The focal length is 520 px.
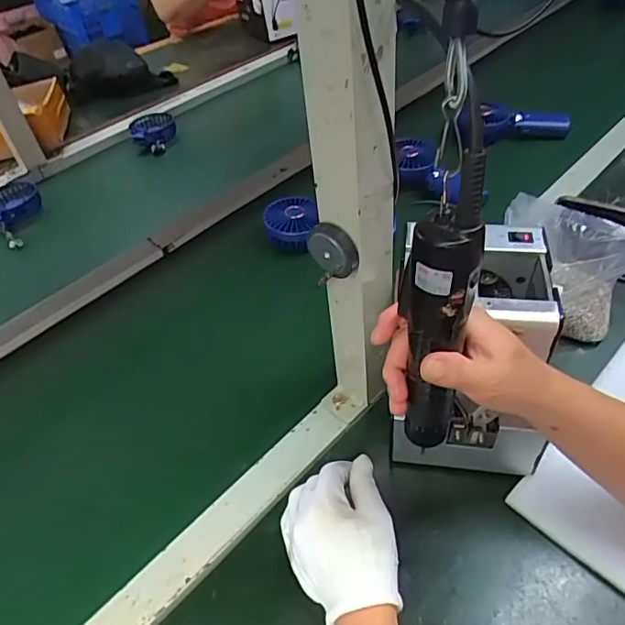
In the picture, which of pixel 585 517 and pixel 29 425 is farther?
pixel 29 425

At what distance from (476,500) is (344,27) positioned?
405 millimetres

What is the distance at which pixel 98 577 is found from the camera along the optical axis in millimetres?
463

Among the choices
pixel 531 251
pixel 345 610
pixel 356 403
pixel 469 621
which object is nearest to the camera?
pixel 345 610

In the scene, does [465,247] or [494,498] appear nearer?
[465,247]

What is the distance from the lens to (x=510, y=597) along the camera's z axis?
40.0 centimetres

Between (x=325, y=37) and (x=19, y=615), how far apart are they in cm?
50.7

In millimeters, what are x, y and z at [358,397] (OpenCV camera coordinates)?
(47, 86, 526)

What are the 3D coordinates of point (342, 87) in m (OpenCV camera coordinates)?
(0.017, -0.128, 0.294)

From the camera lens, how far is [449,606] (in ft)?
1.32

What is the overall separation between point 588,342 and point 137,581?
49.3 centimetres

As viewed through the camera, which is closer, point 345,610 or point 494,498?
point 345,610

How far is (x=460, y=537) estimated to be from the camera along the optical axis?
431 mm

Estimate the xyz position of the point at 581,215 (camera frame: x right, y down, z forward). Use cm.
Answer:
(27.4, -9.8, 52.6)

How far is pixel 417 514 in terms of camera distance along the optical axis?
0.49m

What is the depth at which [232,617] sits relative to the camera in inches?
16.02

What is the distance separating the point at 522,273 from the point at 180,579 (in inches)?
15.65

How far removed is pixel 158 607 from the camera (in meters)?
0.41

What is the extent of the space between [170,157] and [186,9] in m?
0.79

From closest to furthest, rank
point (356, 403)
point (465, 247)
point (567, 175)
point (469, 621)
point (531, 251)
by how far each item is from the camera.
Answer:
point (465, 247) → point (469, 621) → point (531, 251) → point (356, 403) → point (567, 175)

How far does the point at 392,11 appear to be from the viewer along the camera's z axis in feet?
0.93

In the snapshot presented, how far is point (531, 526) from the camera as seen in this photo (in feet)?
1.41

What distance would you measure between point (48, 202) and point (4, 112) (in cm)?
18.1
